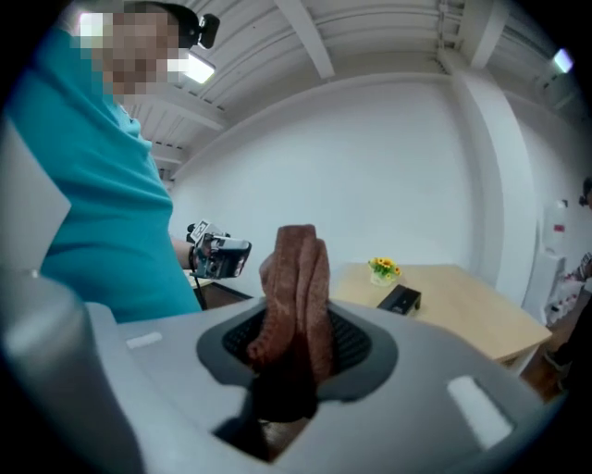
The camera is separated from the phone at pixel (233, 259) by 0.33 meters.
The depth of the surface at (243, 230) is 1.78 meters.
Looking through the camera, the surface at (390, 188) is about 1.02 meters away.
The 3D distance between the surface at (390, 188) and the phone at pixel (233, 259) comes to 1.26 meters.
